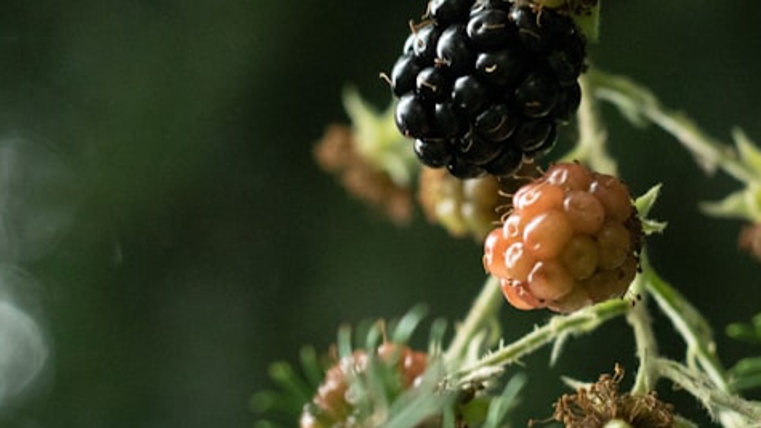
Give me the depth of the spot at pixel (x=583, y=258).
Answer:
About 16.0 centimeters.
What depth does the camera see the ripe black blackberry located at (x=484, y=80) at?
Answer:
About 16.9 centimeters.
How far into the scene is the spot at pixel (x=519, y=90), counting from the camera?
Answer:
About 17.1 centimeters.
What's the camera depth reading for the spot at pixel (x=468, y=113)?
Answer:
About 17.2 centimeters.
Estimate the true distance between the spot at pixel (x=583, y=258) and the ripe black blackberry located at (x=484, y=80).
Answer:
About 1.7 centimeters.
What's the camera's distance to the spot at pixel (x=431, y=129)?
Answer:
About 17.4 centimeters.
